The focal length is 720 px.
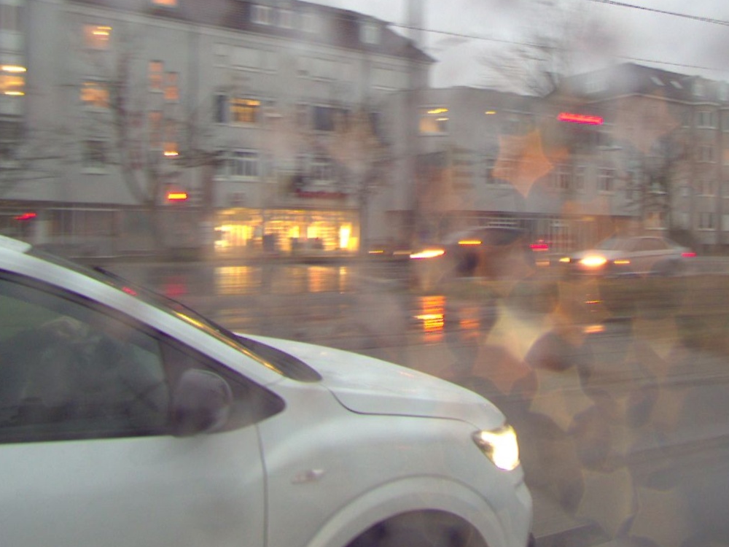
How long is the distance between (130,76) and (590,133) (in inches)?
1510

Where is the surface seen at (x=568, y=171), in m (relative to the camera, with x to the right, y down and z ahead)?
(2.21, -1.08, 7.73)

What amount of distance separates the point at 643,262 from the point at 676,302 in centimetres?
1004

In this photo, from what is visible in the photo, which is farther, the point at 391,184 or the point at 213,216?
the point at 391,184

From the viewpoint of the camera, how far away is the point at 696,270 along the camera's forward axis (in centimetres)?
2237

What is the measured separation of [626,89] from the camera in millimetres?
58461

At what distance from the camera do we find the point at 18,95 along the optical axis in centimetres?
3684

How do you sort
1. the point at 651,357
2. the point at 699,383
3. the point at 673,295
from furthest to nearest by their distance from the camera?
the point at 673,295
the point at 651,357
the point at 699,383

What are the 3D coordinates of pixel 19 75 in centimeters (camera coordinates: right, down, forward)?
(-1783, -984, 3678)

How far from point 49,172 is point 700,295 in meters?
33.7

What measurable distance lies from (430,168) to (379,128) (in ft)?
48.6

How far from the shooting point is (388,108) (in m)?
49.7

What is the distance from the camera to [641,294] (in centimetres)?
1583

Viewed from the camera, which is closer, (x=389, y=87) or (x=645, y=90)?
(x=389, y=87)

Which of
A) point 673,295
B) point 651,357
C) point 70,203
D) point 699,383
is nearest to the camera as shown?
point 699,383

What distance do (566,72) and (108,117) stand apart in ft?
123

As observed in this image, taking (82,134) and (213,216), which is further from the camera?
(213,216)

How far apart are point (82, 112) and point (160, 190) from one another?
5960 millimetres

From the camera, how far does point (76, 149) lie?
39956mm

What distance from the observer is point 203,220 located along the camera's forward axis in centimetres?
4380

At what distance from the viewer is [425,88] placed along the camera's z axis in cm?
4794

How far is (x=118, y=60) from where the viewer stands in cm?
3539

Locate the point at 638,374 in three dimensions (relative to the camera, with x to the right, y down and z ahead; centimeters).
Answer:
(282, 99, 741)
